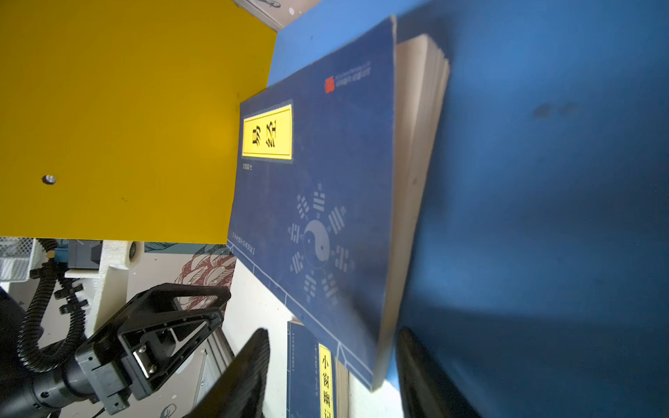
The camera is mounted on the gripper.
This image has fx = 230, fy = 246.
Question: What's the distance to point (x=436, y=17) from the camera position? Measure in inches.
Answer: 4.1

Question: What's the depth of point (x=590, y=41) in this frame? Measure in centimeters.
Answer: 6.7

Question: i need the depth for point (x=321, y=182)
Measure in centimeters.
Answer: 11.7

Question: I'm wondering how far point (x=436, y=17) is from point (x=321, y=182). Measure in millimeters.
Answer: 86

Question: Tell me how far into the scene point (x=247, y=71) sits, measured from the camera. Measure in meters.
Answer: 0.217

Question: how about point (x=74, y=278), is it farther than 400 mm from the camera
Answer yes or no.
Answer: no

